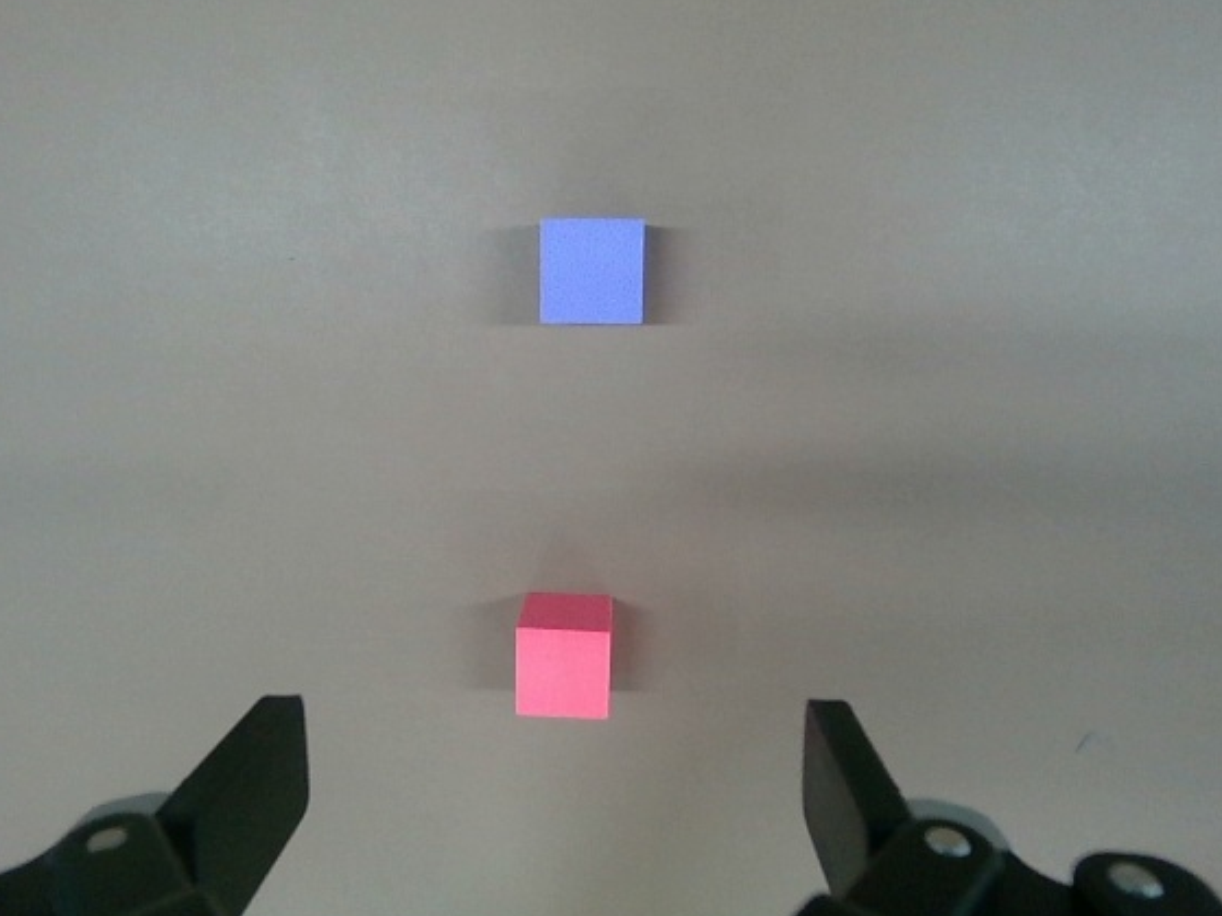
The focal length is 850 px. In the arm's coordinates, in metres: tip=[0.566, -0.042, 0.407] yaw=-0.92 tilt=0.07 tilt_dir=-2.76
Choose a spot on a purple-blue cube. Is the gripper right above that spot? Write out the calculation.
Purple-blue cube: pixel (589, 256)
Spot straight below the gripper: (604, 425)
Offset right in the image ≈ -0.006 m
Offset up in the image ≈ 0.110 m
Image right, in the arm's axes = (cos(yaw), sin(yaw)) = (cos(-0.92), sin(-0.92)) = (0.606, -0.796)
Image up, in the arm's axes = (-sin(yaw), cos(yaw)) = (0.796, 0.606)
Move = offset right * image right + offset up * image up = -0.006 * (0.606, -0.796) + 0.110 * (0.796, 0.606) = (0.084, 0.071) m
Goal = tip + move = (0.566, -0.042) + (0.084, 0.071) = (0.650, 0.029) m
Distance to move = sqrt(0.084^2 + 0.071^2) = 0.110 m
Lined up (within 0.02 m)? 0.110 >= 0.02, so no
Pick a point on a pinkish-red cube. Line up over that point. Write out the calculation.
Pinkish-red cube: pixel (565, 628)
Spot straight below the gripper: (604, 425)
Offset right in the image ≈ -0.027 m
Offset up in the image ≈ -0.125 m
Image right, in the arm's axes = (cos(yaw), sin(yaw)) = (cos(-0.92), sin(-0.92)) = (0.606, -0.796)
Image up, in the arm's axes = (-sin(yaw), cos(yaw)) = (0.796, 0.606)
Move = offset right * image right + offset up * image up = -0.027 * (0.606, -0.796) + (-0.125) * (0.796, 0.606) = (-0.116, -0.054) m
Goal = tip + move = (0.566, -0.042) + (-0.116, -0.054) = (0.450, -0.096) m
Distance to move = sqrt((-0.116)^2 + (-0.054)^2) = 0.128 m
Already lined up (within 0.02 m)? 0.128 >= 0.02, so no
